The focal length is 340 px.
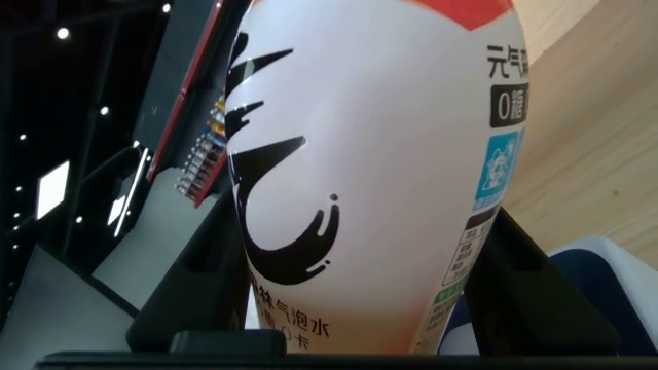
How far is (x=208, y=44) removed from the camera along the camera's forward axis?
1.79 meters

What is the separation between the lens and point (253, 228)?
7.8cm

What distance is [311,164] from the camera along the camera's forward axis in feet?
0.22

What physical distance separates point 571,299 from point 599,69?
0.943 feet

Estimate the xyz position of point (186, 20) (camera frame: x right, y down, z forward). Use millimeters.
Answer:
(-761, -893, 1832)

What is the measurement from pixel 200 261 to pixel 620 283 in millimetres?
127

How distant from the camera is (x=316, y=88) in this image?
64 mm

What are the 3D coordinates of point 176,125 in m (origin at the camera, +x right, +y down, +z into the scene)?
(-0.900, -0.353, 2.022)

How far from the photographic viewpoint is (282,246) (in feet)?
0.25

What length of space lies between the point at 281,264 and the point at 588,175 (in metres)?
0.24

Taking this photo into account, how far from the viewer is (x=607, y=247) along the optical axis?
0.381 feet

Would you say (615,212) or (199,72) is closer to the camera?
(615,212)

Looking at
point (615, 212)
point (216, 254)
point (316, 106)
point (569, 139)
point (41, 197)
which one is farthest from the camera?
point (41, 197)

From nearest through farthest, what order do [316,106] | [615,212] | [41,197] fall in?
1. [316,106]
2. [615,212]
3. [41,197]

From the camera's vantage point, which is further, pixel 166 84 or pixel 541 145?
pixel 166 84

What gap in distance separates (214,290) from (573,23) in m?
0.41

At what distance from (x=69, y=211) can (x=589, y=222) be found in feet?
14.75

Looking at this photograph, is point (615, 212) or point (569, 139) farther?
point (569, 139)

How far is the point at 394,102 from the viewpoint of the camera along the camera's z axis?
62 mm

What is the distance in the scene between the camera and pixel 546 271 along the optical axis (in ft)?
0.26

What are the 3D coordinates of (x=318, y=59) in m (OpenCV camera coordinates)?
(-0.002, -0.023, 0.063)

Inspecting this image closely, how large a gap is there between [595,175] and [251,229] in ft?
0.80

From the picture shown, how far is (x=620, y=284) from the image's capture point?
0.11 meters
